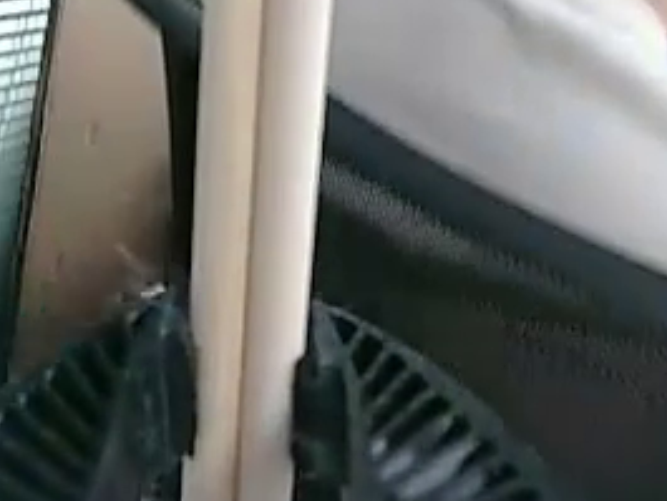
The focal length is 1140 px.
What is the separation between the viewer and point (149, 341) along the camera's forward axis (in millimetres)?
122

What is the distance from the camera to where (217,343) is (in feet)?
0.430

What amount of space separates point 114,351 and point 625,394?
17.32 inches

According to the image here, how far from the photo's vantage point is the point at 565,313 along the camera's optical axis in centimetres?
52.2

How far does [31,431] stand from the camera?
4.17 inches

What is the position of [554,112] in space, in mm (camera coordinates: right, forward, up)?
(104, 545, 66)

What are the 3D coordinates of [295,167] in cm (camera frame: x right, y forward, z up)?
(-0.4, 12.5, 0.9)

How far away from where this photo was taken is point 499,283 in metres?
0.526

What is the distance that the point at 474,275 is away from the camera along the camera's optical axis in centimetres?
52.9

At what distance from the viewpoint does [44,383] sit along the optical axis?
0.370 feet

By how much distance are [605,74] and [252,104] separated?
443mm

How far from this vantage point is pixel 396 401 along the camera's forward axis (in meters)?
0.113

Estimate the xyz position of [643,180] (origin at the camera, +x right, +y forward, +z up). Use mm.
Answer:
(140, 533, 33)

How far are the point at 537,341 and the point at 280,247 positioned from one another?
420 millimetres

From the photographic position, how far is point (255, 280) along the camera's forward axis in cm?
12.9
